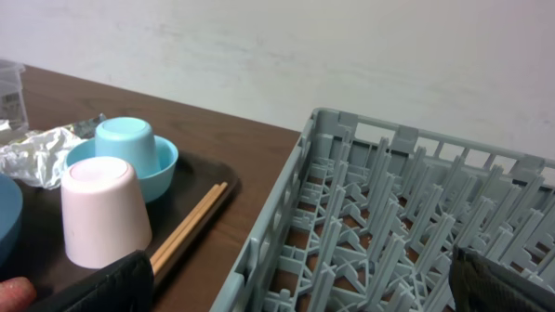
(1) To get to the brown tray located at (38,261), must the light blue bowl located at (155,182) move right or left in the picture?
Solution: left
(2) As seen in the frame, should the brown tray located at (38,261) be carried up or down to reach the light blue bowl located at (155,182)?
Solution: up
